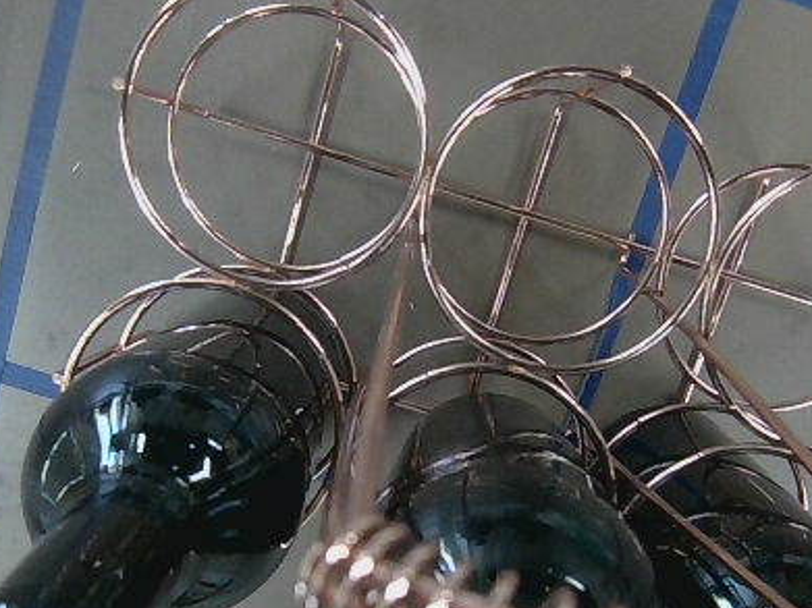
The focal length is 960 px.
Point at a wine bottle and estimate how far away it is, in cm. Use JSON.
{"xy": [173, 457], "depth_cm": 21.7}
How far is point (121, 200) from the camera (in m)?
0.379
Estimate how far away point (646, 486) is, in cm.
31.9
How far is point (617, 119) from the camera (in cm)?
37.2
